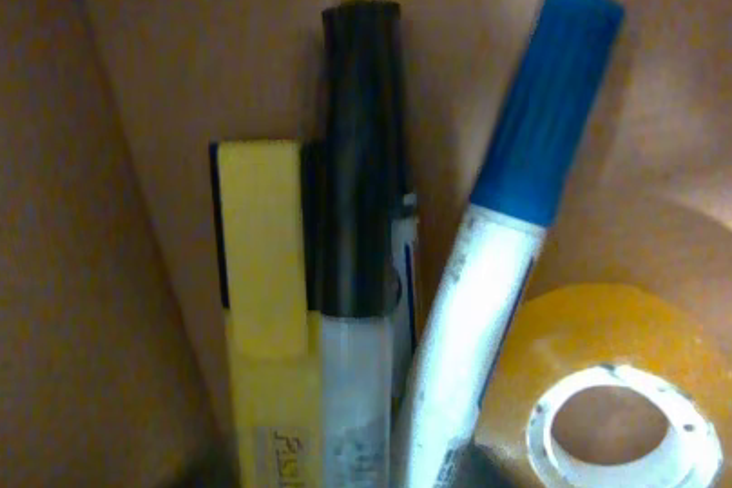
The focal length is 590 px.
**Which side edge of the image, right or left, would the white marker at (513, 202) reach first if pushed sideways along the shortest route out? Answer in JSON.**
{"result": "right"}

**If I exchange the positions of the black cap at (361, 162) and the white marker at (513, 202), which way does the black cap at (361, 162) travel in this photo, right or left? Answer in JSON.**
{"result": "right"}

